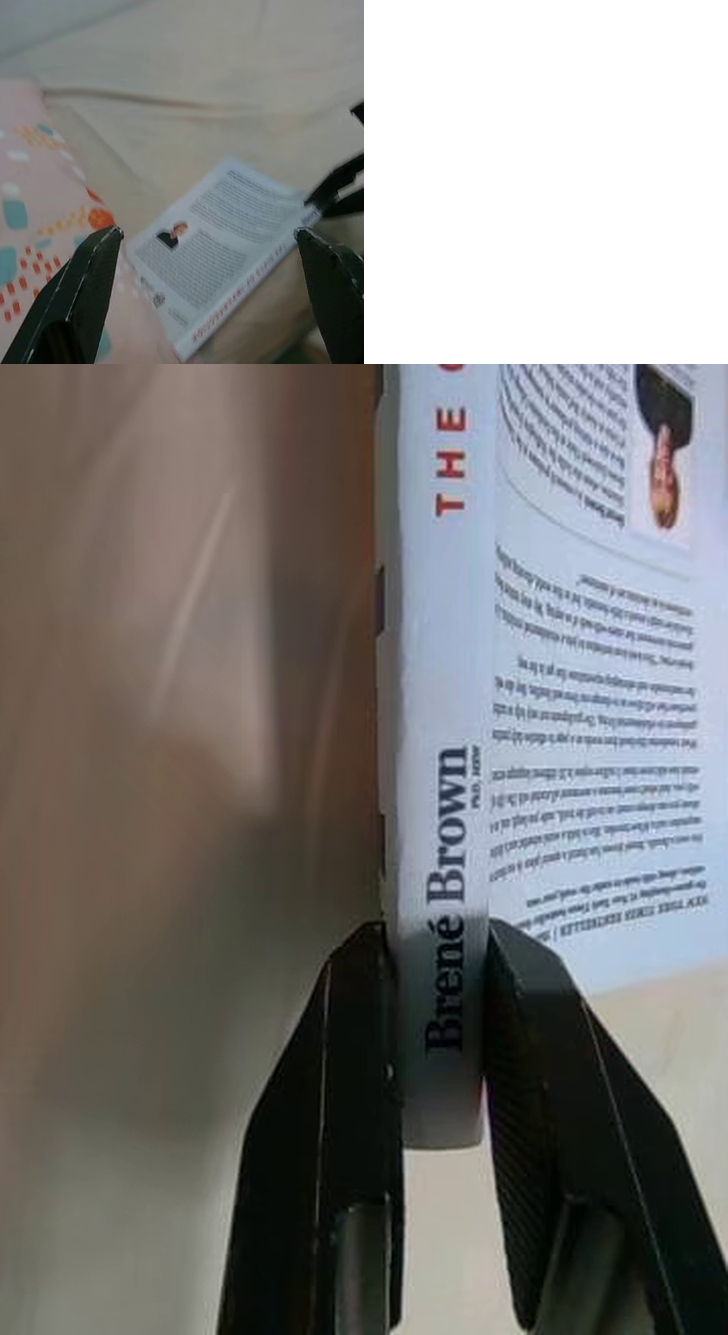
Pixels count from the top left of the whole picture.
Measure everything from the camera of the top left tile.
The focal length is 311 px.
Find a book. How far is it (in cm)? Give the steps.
Location: (226, 242)
Opposite edges: (171, 206), (254, 289)
Size in the image = sqrt((254 - 171)^2 + (289 - 206)^2) = 117 px
Actual size ≈ 12.7 cm
Distance = focal length * actual size / size in the image = 311 * 12.7 / 117 = 33.8 cm
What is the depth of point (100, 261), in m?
0.090
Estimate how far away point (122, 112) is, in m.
0.512
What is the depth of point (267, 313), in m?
0.300
